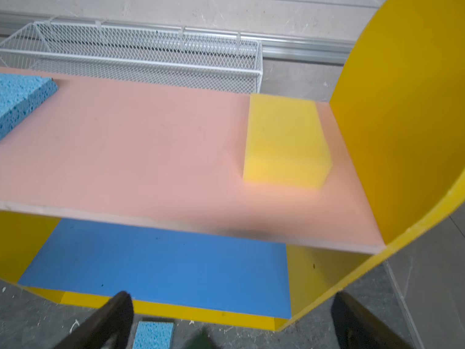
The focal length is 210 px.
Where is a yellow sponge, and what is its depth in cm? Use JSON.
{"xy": [287, 157], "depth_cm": 16.4}
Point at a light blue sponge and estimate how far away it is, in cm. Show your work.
Location: (153, 338)
Endpoints: (134, 341), (169, 347)
Apparent span = sqrt((169 - 134)**2 + (347 - 341)**2) = 36 px
Physical span ~ 7.6 cm
Distance = focal length * physical span / apparent span = 210 * 7.6 / 36 = 44.3 cm
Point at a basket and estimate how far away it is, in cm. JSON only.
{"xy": [173, 50], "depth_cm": 40.0}
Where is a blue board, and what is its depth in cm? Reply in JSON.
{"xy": [200, 271], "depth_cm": 39.3}
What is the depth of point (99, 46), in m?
0.40
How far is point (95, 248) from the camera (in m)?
0.41
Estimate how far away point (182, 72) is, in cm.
39.0
